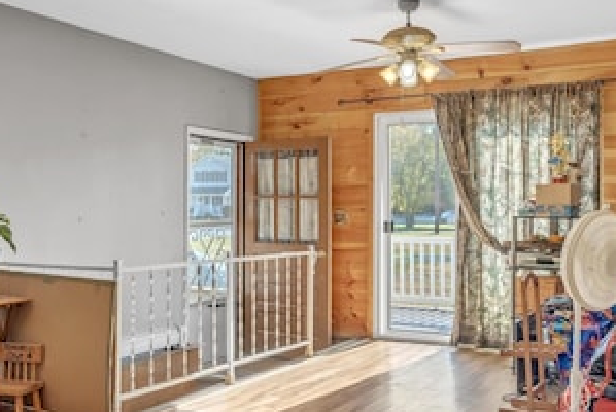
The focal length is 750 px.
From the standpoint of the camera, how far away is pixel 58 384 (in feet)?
13.5

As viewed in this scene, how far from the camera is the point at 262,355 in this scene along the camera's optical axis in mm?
5585

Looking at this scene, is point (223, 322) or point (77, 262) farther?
point (223, 322)

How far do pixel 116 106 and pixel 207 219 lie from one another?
66.6 inches

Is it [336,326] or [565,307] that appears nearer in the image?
[565,307]

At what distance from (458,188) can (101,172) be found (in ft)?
9.43

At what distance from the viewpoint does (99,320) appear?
155 inches

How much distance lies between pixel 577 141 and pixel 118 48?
11.7 feet

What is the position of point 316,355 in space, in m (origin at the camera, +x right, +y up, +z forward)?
(0.06, -1.22, 6.15)

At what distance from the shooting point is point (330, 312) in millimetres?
6932

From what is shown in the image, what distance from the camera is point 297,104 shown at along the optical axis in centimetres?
716

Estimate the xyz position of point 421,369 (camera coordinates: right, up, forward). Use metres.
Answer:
(0.82, -1.20, 5.57)

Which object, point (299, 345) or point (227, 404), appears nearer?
point (227, 404)

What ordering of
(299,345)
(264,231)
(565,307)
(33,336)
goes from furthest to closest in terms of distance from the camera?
1. (264,231)
2. (299,345)
3. (565,307)
4. (33,336)

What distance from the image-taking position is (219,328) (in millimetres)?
6790

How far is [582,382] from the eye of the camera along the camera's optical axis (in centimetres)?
402

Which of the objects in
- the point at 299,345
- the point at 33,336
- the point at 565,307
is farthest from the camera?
the point at 299,345

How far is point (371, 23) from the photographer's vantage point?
5.24 meters

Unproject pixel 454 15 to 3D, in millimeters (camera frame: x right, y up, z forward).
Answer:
(945, 1246, 5056)

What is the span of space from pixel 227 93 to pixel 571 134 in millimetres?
2946

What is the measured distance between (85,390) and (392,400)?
187 centimetres

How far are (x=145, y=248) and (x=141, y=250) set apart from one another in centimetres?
6

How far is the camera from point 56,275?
4420mm
